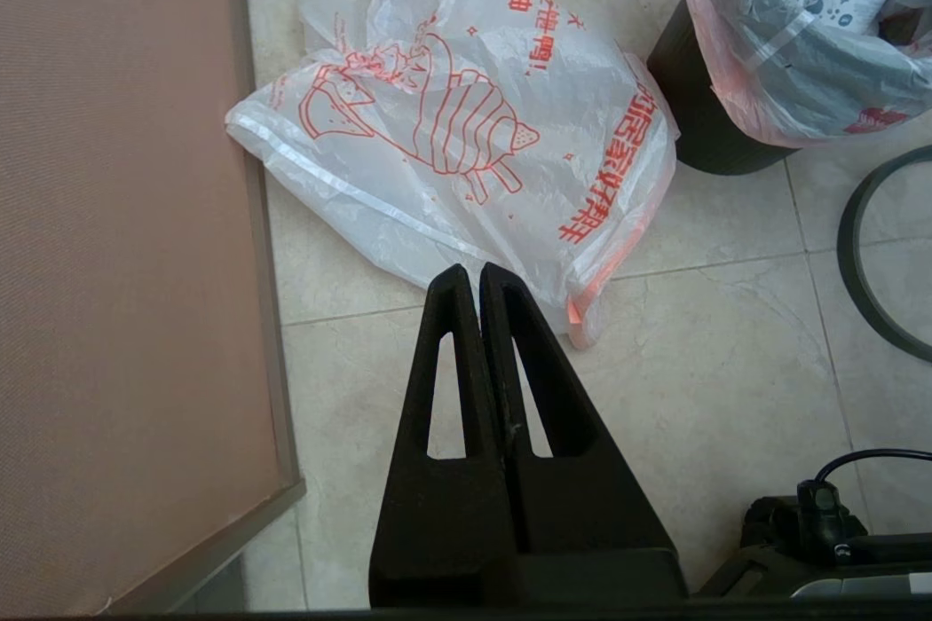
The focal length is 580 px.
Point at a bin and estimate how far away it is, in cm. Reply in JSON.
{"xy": [703, 129], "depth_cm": 59.4}
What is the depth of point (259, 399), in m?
0.57
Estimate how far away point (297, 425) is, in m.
0.66
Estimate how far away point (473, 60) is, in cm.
56.6
